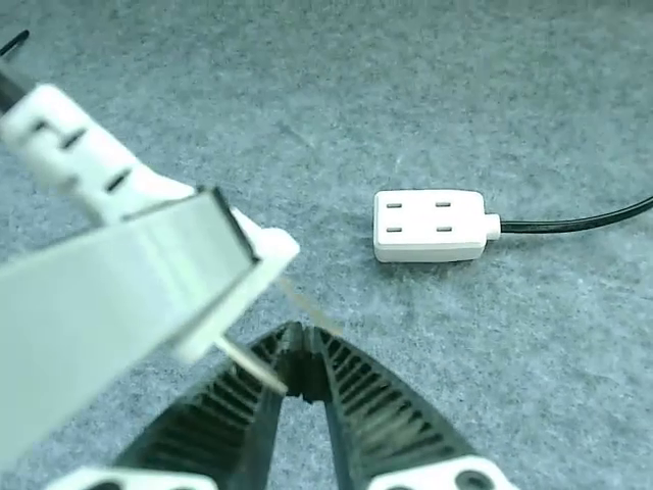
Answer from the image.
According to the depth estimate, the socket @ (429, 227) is 8in from the camera.
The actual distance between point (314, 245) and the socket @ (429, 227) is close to 2in.
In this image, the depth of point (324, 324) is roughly 8in.
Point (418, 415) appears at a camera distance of 3in.
